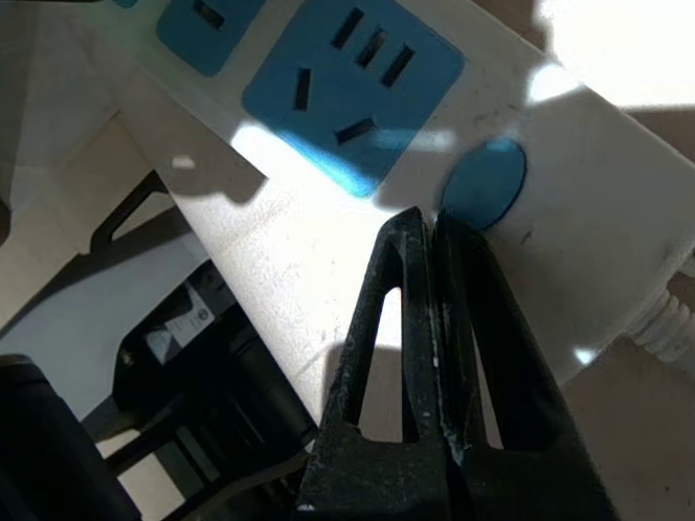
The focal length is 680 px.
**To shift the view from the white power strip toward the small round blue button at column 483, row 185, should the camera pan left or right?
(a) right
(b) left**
b

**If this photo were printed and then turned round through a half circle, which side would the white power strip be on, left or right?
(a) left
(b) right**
a

